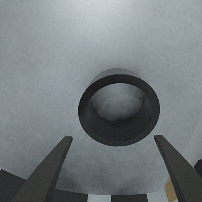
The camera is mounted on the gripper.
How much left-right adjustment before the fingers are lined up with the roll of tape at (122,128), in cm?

Roughly 1.4cm right for the roll of tape at (122,128).

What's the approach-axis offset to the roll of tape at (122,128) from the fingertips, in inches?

2.1in.

